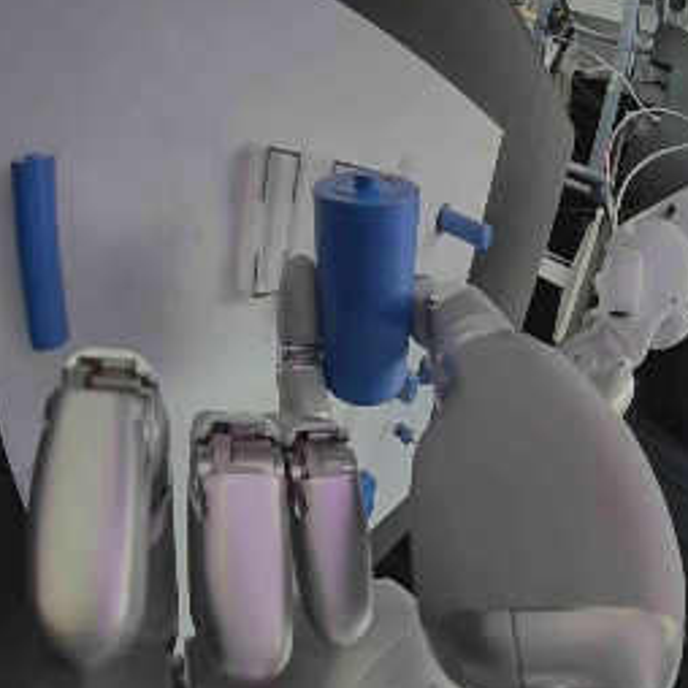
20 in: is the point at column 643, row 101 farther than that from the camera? Yes.
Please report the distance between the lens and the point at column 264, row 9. 0.132 m.
